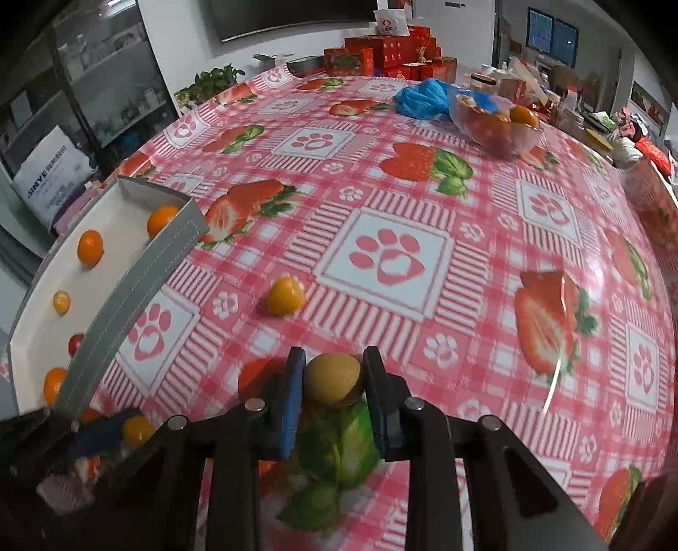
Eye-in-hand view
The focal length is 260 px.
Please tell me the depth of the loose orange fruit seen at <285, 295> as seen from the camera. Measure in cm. 13.9
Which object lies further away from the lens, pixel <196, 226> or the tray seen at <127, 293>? pixel <196, 226>
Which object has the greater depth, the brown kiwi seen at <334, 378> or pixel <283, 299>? pixel <283, 299>
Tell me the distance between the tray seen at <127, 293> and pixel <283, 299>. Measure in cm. 11.8
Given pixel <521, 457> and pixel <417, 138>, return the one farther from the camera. pixel <417, 138>
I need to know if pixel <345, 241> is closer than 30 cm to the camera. yes
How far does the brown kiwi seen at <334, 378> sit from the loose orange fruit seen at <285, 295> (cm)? 5.5
